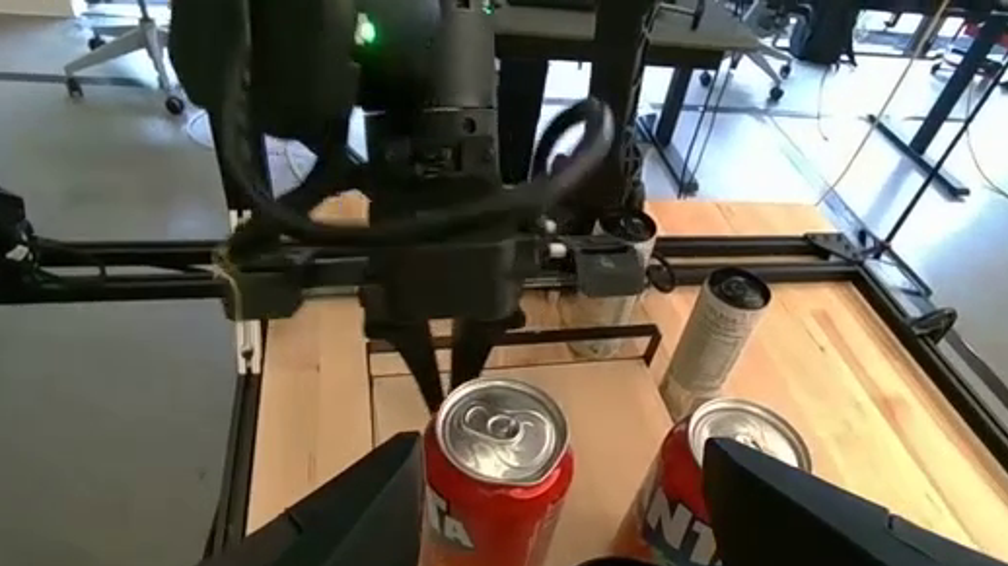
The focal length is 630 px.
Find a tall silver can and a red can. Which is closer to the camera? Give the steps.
Tall silver can: at (732, 300), depth ≈ 52.6 cm
Red can: at (499, 459), depth ≈ 24.5 cm
Compare the depths: 24.5 < 52.6
Answer: red can
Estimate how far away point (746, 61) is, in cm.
383.8
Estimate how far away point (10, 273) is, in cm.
60.3
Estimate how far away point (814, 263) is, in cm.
83.4
